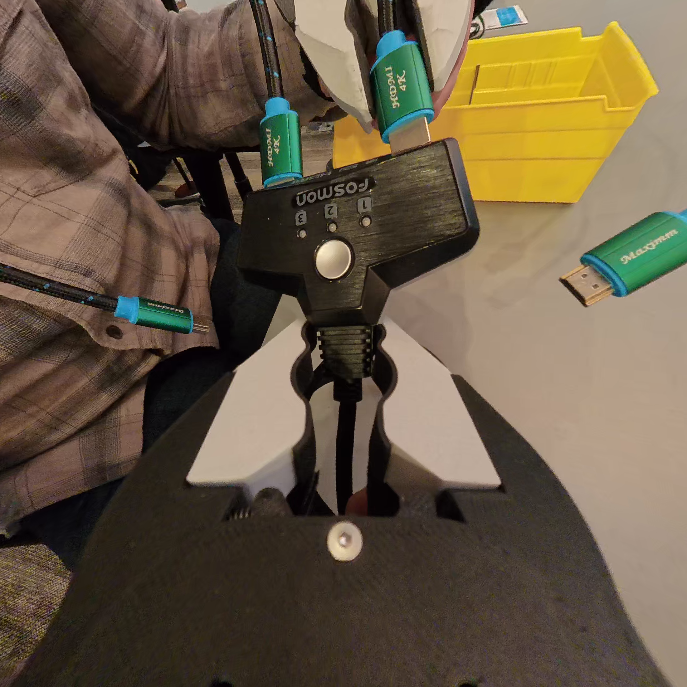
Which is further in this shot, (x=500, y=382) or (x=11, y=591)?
(x=11, y=591)

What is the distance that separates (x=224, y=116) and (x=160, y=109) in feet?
0.218

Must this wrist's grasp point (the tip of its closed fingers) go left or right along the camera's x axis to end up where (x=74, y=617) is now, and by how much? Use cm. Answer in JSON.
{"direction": "left", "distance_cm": 4.1}

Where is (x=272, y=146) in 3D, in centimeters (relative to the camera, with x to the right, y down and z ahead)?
(-2.9, -8.2, 12.0)

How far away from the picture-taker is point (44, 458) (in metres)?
0.235

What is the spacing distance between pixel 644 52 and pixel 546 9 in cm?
45.7

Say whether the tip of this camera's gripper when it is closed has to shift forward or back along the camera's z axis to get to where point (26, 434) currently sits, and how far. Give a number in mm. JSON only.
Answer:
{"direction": "forward", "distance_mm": 61}

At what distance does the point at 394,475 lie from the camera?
7.2cm

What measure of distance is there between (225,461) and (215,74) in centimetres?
36.5

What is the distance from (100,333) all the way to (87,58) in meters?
0.249

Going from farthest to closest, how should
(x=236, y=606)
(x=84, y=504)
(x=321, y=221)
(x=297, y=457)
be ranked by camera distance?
(x=84, y=504) > (x=321, y=221) > (x=297, y=457) > (x=236, y=606)

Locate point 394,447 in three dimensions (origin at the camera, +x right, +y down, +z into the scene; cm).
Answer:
(1.2, 2.5, 7.0)

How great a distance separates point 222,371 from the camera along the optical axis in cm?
32.0

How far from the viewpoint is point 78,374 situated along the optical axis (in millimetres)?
220

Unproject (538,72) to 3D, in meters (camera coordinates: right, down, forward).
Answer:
(0.257, -0.357, 0.380)

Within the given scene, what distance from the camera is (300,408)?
0.265ft

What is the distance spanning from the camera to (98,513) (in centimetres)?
24.9

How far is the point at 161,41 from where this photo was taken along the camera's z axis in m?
0.270

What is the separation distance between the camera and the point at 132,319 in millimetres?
137

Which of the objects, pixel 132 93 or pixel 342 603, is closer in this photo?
pixel 342 603

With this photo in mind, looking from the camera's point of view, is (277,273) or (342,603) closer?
(342,603)

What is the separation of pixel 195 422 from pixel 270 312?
0.288 meters

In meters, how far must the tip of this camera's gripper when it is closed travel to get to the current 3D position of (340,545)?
0.113

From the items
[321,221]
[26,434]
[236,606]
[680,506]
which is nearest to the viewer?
[236,606]

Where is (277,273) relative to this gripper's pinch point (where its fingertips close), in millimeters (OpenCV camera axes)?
(-27, -14, -35)

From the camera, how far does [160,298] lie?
0.272 m

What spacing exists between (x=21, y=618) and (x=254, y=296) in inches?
44.92
